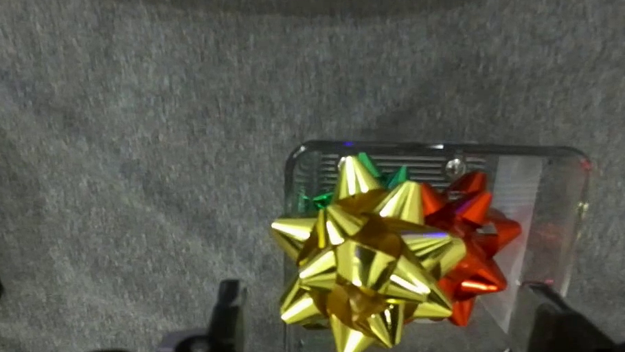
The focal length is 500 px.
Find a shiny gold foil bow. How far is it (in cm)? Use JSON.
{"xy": [371, 256], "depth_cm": 16.4}
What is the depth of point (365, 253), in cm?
16.4
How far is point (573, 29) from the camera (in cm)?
22.0
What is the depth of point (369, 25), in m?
0.227
